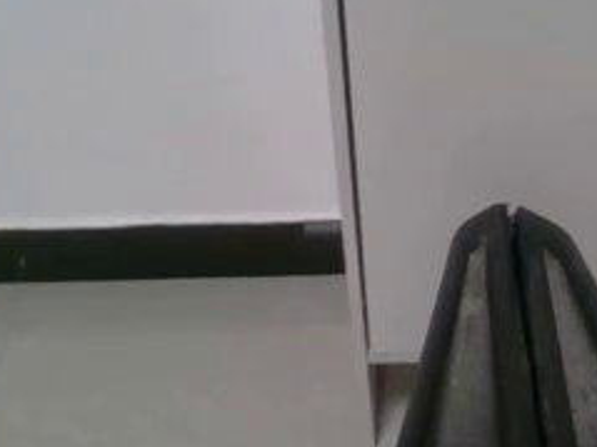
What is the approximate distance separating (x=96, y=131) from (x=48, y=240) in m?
0.143

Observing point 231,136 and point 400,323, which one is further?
point 231,136

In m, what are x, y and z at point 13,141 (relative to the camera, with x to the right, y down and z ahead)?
(-0.264, -0.077, 0.840)

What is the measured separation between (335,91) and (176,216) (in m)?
0.434

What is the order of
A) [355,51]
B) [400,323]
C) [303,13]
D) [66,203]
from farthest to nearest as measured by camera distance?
[66,203] > [303,13] > [400,323] > [355,51]

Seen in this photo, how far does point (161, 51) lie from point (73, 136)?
13.0cm

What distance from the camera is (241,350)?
822 millimetres

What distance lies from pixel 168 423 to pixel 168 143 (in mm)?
264

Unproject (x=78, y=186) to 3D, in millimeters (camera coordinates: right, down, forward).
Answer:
(-212, -36, 865)

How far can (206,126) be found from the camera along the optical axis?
2.648 ft

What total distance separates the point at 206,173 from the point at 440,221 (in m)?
0.365

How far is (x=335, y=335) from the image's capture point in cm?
81.9

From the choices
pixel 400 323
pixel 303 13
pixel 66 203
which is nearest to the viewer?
pixel 400 323

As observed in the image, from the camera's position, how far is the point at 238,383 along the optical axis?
2.594 ft

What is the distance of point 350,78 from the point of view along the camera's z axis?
1.524 ft

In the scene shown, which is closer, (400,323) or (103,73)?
(400,323)

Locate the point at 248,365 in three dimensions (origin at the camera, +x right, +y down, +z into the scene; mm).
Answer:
(-46, 137, 805)

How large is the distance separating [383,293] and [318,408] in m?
0.232

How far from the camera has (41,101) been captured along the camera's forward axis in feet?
2.659

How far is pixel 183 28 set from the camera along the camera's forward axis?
750mm

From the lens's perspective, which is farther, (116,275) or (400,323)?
(116,275)

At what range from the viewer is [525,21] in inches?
17.36

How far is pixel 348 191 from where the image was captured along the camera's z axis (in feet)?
1.666
